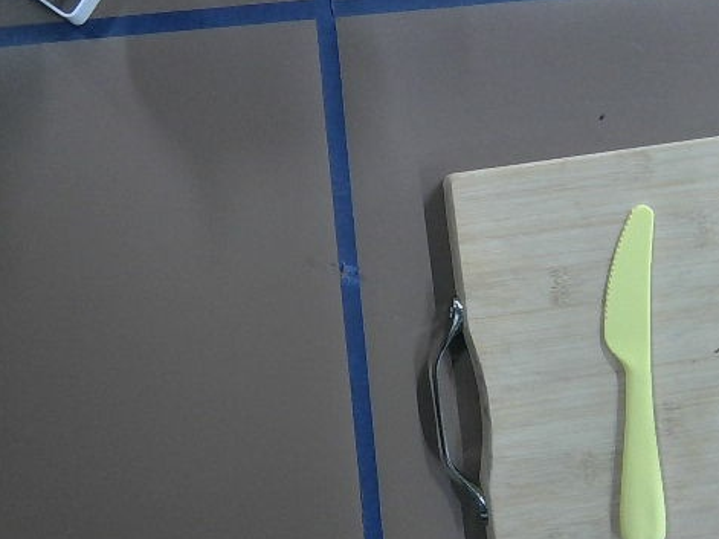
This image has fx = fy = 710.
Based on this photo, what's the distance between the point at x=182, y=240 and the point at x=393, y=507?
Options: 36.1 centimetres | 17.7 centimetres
17.7 centimetres
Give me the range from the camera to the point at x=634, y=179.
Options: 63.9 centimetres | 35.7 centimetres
35.7 centimetres
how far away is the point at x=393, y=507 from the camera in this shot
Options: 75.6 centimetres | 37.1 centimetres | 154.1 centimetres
37.1 centimetres
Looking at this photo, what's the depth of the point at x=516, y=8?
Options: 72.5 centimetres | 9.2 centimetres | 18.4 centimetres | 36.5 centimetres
36.5 centimetres
